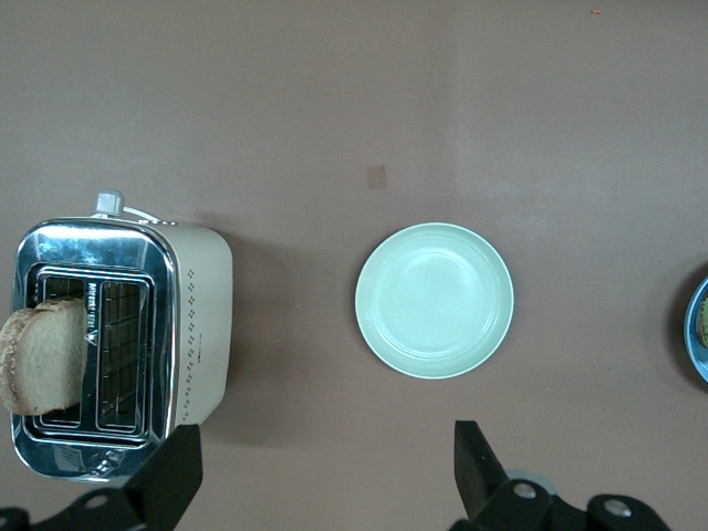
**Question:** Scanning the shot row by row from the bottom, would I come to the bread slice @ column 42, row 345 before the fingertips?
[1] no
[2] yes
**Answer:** 1

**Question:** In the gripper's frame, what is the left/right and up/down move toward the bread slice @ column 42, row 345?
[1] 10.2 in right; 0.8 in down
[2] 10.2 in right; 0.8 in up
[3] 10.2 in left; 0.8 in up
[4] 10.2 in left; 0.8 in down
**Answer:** 4

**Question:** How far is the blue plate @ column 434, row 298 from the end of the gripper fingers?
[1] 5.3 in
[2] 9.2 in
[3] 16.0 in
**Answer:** 3

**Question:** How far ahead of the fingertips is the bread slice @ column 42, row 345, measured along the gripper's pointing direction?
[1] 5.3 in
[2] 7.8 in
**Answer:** 2

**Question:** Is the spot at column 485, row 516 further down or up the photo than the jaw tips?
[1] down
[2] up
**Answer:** 1

